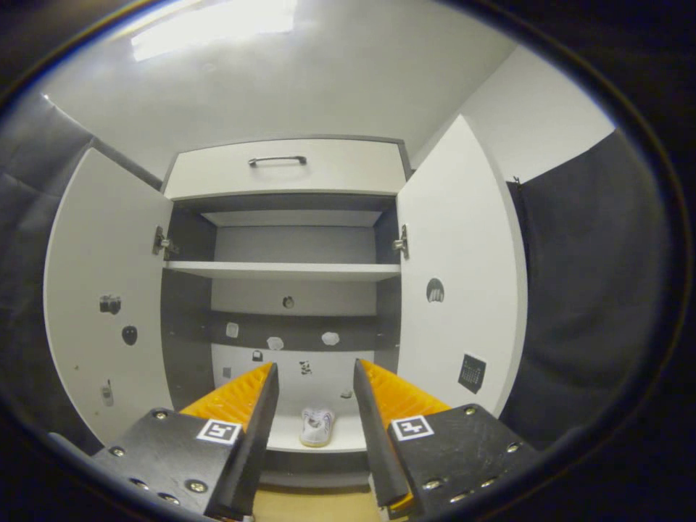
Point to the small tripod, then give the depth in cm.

The camera can't see the small tripod from here.

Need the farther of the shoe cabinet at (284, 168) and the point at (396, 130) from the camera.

the point at (396, 130)

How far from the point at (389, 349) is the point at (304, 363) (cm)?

27.0 centimetres

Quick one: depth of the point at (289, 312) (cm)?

62.7 centimetres

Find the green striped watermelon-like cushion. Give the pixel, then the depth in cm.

I'd need a view that shows the green striped watermelon-like cushion, and this one doesn't.

